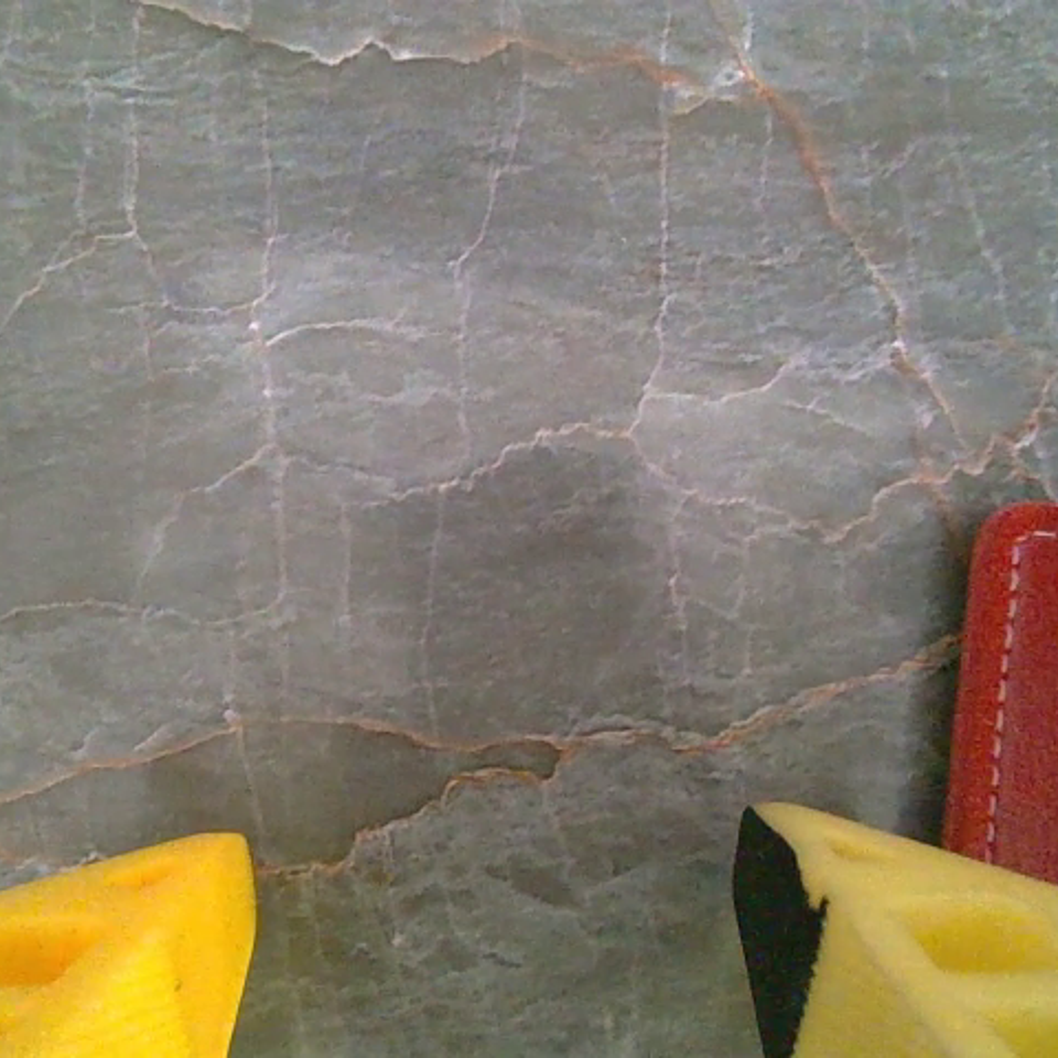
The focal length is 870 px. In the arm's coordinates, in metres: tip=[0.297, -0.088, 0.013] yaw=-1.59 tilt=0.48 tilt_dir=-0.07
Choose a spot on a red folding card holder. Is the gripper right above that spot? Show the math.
Red folding card holder: pixel (1043, 556)
Spot straight below the gripper: (491, 839)
Error right in the image ≈ 0.058 m
Error up in the image ≈ 0.031 m
Image right, in the arm's axes = (cos(yaw), sin(yaw)) = (cos(-1.59), sin(-1.59)) = (-0.019, -1.000)
Image up, in the arm's axes = (-sin(yaw), cos(yaw)) = (1.000, -0.019)
Move = error right * image right + error up * image up = 0.058 * (-0.019, -1.000) + 0.031 * (1.000, -0.019) = (0.030, -0.059) m
Goal = tip + move = (0.297, -0.088) + (0.030, -0.059) = (0.327, -0.147) m
Length of the move = sqrt(0.030^2 + (-0.059)^2) = 0.066 m
Lined up (within 0.02 m)? 0.066 >= 0.02, so no
